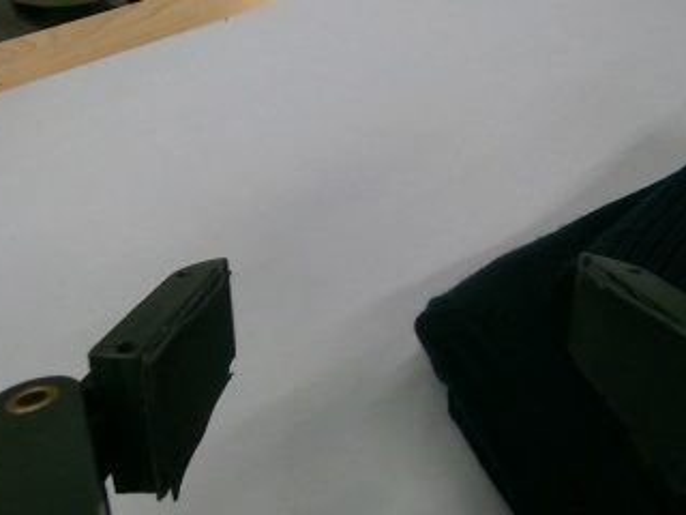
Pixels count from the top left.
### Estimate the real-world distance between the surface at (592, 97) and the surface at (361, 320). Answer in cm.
16.2

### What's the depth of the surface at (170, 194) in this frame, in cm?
19.3

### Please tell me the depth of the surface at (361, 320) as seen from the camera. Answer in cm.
15.6

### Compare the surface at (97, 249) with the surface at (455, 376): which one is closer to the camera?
surface at (455, 376)

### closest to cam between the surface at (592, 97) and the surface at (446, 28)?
surface at (592, 97)

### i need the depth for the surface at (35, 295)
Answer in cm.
16.7

